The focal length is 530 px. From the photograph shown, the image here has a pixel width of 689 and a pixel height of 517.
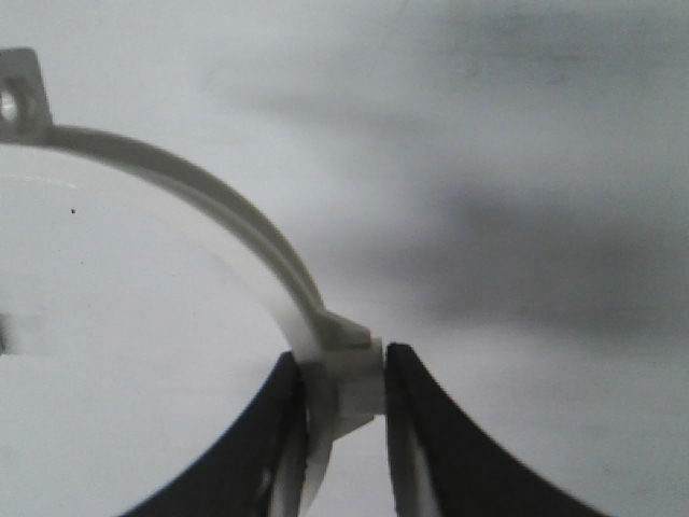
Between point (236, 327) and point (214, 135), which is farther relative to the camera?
point (236, 327)

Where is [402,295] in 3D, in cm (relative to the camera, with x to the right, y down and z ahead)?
(2.6, 2.1, 22.3)

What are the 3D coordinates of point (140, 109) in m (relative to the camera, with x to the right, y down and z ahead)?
(-0.080, -0.055, 0.213)

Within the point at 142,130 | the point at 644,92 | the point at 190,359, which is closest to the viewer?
the point at 644,92

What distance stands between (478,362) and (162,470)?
0.161 metres

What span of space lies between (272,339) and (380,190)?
3.29 inches

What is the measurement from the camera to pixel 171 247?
0.230 meters

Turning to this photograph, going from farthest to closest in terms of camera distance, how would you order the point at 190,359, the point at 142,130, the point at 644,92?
1. the point at 190,359
2. the point at 142,130
3. the point at 644,92

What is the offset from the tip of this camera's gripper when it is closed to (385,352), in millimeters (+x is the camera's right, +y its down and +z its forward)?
(6, -10, -6)

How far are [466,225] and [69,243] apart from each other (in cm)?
17.1

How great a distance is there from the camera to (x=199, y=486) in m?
0.068

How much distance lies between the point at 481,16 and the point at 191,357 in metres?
0.184

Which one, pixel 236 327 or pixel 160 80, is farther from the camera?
pixel 236 327

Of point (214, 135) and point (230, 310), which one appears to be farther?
point (230, 310)

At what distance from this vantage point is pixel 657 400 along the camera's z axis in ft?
0.744

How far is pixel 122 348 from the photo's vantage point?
0.247 m

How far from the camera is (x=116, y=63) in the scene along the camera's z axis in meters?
0.209

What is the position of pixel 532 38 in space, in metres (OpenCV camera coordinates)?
(0.068, -0.074, 0.190)

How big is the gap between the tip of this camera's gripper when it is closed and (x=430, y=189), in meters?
0.111

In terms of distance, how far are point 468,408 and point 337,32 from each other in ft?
0.544

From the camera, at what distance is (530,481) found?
0.066m

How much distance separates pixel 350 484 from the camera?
0.831 ft

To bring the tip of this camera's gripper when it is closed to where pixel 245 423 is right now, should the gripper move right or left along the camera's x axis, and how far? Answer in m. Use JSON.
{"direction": "left", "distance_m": 0.018}

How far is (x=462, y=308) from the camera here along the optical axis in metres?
0.222

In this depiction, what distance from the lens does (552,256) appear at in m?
0.212

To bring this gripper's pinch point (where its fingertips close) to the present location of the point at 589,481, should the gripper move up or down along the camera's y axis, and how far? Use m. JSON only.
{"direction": "down", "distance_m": 0.075}

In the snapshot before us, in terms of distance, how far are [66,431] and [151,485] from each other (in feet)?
0.161
